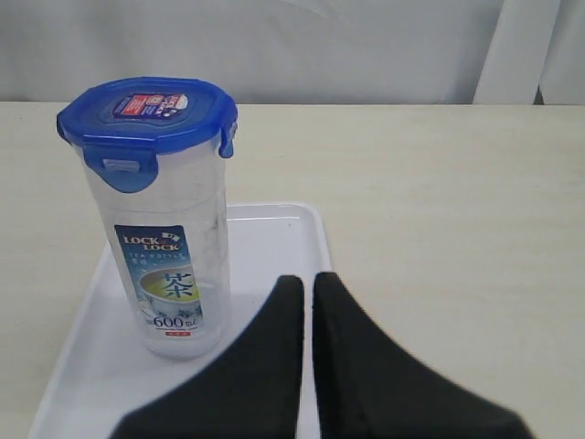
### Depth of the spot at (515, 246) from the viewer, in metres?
0.424

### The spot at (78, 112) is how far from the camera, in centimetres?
23.7

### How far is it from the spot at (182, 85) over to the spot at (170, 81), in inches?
0.4

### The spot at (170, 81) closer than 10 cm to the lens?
no

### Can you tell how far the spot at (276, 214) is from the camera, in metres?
0.453

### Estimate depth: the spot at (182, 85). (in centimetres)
27.1

